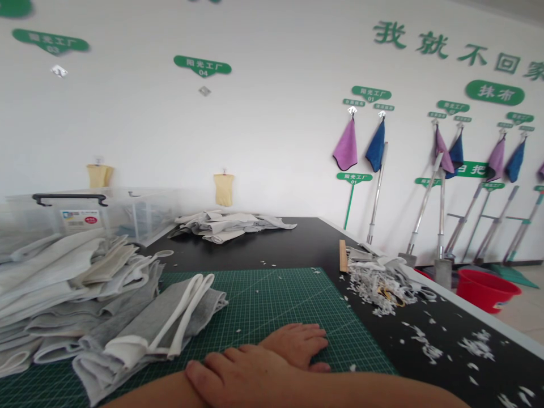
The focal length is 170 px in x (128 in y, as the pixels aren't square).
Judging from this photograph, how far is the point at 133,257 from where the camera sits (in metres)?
0.493

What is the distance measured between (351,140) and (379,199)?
710 millimetres

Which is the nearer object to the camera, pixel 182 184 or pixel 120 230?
pixel 120 230

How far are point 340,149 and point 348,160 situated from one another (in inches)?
5.09

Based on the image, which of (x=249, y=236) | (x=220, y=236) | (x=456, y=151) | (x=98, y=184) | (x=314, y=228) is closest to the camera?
(x=220, y=236)

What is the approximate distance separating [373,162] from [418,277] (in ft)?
3.709

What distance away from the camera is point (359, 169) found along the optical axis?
1355mm

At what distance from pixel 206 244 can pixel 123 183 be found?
829 millimetres

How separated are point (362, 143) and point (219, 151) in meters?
1.059

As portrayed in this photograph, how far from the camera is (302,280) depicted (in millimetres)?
540

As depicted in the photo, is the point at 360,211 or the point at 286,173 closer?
the point at 286,173

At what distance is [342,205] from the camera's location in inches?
58.24

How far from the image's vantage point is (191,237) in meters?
0.927

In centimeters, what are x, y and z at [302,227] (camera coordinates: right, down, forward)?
(21.0, 20.5, 116.0)

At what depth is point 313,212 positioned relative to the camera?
1.458m

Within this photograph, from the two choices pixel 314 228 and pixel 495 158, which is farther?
pixel 495 158

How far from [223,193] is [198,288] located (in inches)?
38.40

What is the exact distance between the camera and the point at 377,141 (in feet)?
4.251

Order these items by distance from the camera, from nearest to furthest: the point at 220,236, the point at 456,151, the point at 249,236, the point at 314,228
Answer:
the point at 220,236, the point at 249,236, the point at 314,228, the point at 456,151

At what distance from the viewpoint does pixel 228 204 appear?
53.38 inches

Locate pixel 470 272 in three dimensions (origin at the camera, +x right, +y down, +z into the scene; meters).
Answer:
(1.755, 0.808, 1.435)

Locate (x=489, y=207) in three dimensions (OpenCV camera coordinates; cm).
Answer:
(273.6, 5.7, 201.2)

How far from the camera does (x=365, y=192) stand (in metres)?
1.443
